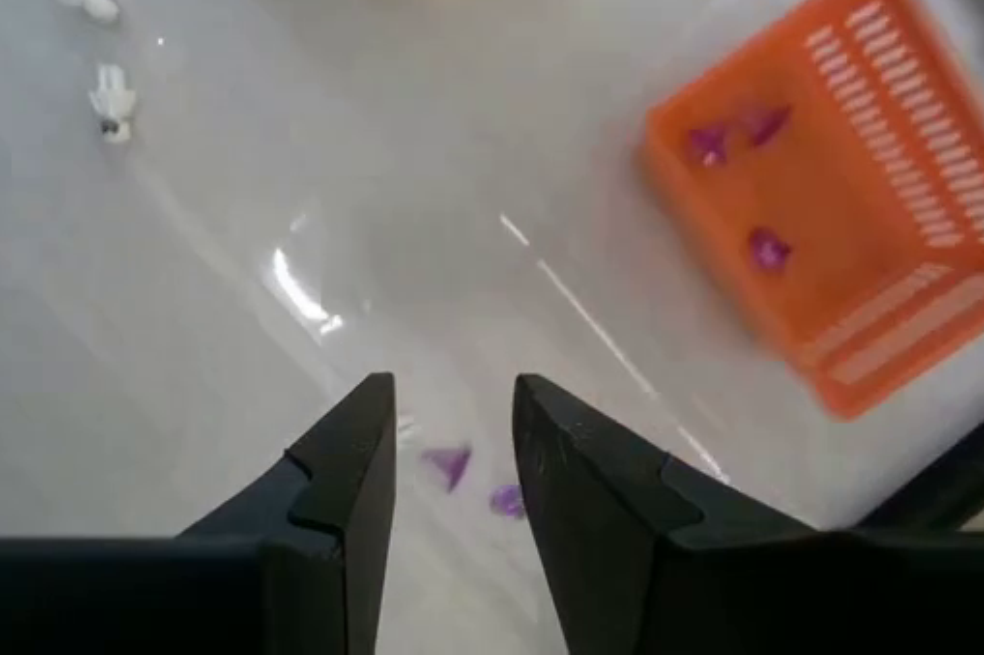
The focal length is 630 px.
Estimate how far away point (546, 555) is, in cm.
9.1
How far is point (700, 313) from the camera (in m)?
0.310
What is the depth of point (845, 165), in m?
0.298
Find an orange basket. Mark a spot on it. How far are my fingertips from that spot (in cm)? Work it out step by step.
Where the fingertips would meet: pixel (468, 412), depth ≈ 10.9 cm
Orange basket: pixel (841, 190), depth ≈ 30.0 cm
Forward = object depth - fingertip depth = 30.0 - 10.9 = 19.1 cm
Right of the fingertips ≈ 19.9 cm
Down from the fingertips ≈ -7.4 cm
Straight-line distance = sqrt(forward^2 + right^2 + down^2) = sqrt(19.1^2 + 19.9^2 + (-7.4)^2) = 28.6 cm
